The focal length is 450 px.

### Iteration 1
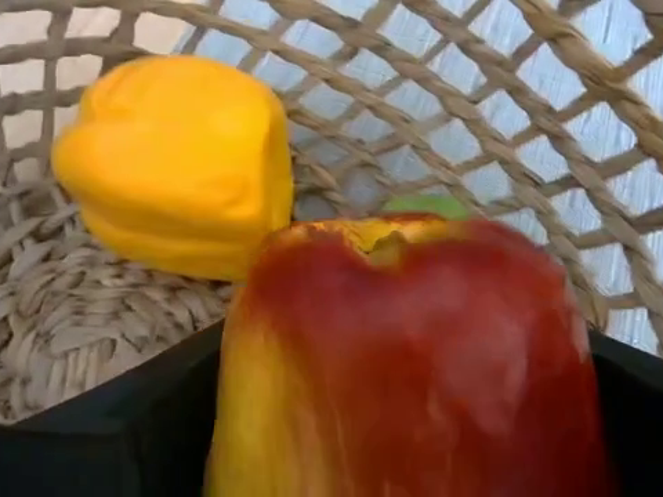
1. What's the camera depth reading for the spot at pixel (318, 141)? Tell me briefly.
About 21.1 centimetres.
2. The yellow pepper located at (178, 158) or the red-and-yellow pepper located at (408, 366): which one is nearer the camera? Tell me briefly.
Going with the red-and-yellow pepper.
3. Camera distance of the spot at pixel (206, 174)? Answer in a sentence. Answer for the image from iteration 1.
I'd estimate 13.7 centimetres.
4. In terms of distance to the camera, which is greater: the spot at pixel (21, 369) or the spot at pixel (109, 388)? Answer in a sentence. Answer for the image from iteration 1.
The spot at pixel (21, 369) is further away.

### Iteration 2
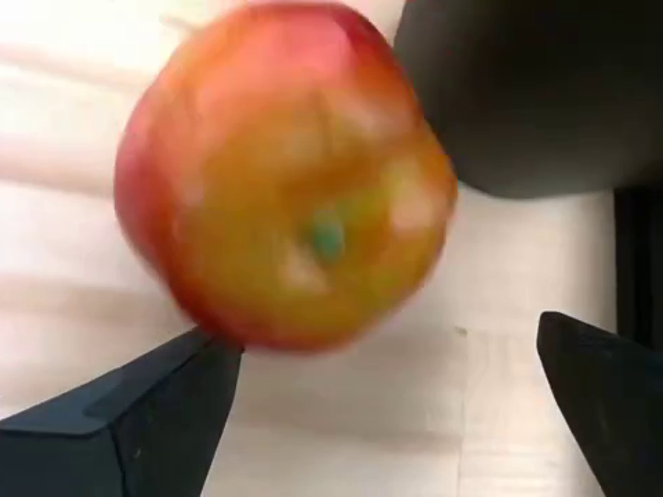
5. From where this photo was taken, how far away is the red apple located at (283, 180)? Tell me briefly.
Maybe 7.5 centimetres.
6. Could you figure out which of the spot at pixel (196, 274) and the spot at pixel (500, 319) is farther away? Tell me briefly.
the spot at pixel (500, 319)
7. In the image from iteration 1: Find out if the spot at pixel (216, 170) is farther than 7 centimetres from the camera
yes

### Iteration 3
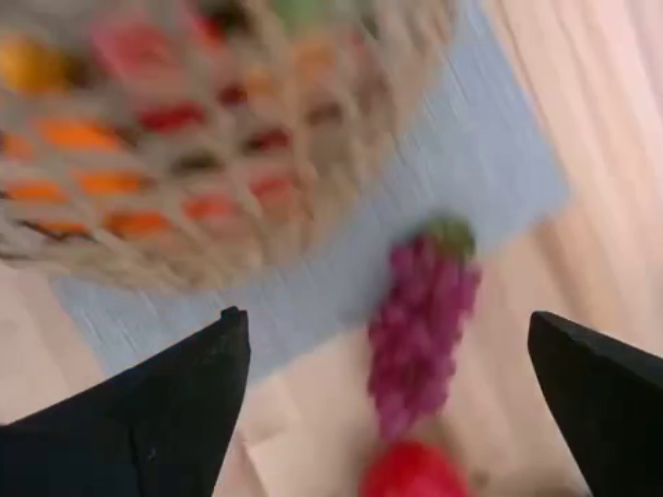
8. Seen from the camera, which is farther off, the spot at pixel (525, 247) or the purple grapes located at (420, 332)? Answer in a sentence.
That would be the spot at pixel (525, 247).

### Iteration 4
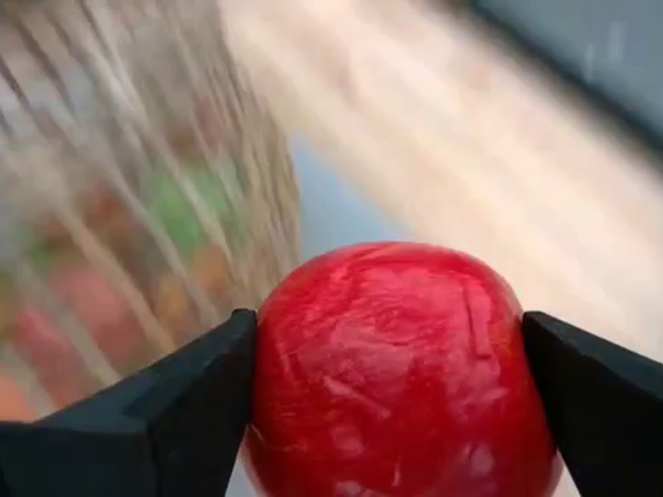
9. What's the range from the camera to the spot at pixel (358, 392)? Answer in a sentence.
Its depth is about 8.6 centimetres.
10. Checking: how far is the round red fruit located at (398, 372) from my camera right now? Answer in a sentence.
The depth is 8.6 centimetres.
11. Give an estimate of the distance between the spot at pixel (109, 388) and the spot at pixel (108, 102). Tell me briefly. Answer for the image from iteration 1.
Looks like 10.9 centimetres.
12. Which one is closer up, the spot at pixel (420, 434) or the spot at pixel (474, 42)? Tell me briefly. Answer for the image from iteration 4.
Closer: the spot at pixel (420, 434)
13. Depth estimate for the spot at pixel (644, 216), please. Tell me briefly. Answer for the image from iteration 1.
14.1 centimetres.
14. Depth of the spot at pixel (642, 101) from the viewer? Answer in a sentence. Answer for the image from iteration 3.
I'd estimate 32.6 centimetres.
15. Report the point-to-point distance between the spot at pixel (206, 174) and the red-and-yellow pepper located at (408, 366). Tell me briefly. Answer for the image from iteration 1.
About 9.8 centimetres, straight-line.
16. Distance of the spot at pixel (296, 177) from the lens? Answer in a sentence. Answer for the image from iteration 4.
It's about 39.8 centimetres away.
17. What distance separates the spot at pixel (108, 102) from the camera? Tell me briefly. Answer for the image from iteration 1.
14.5 centimetres.
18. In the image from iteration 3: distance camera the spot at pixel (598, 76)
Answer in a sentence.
It's about 32.4 centimetres away.
